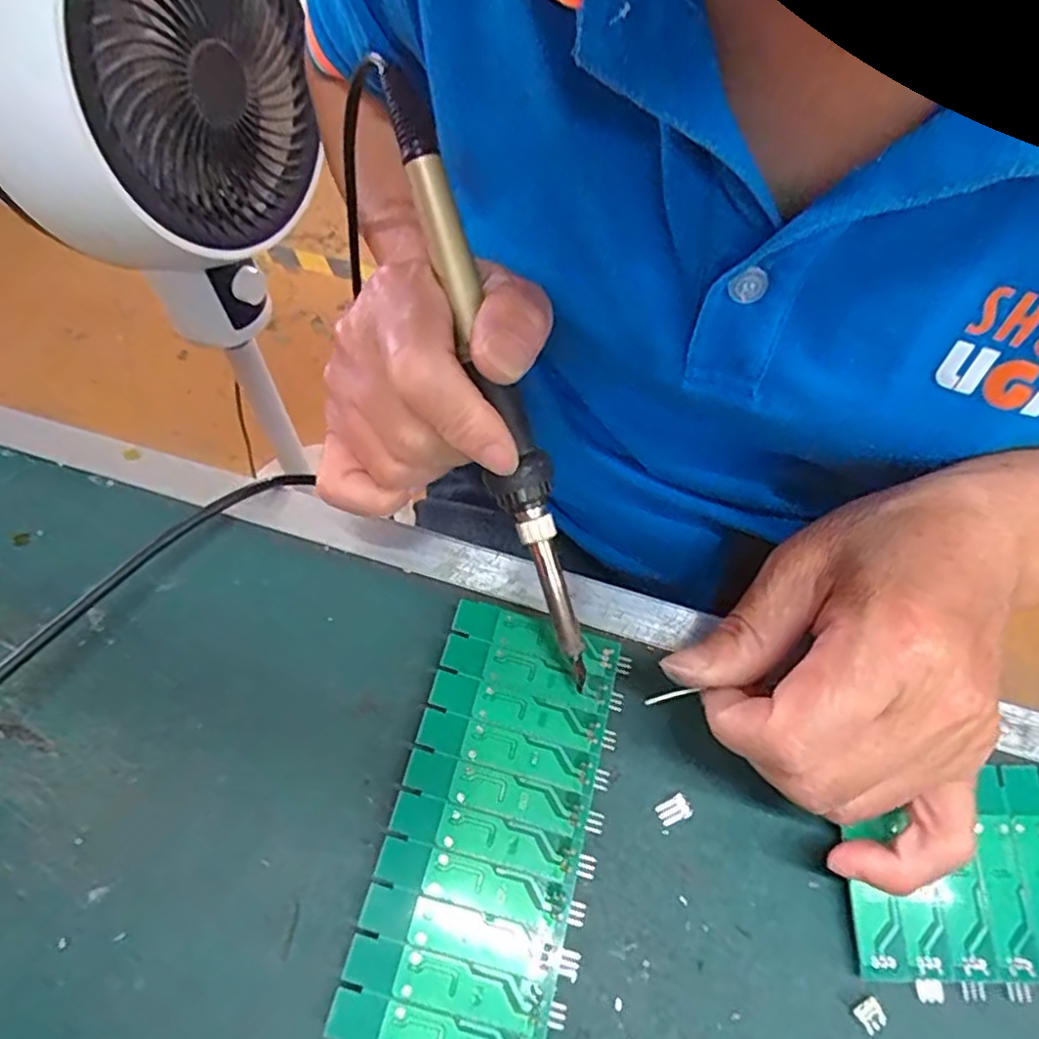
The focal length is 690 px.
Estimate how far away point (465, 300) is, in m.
0.223
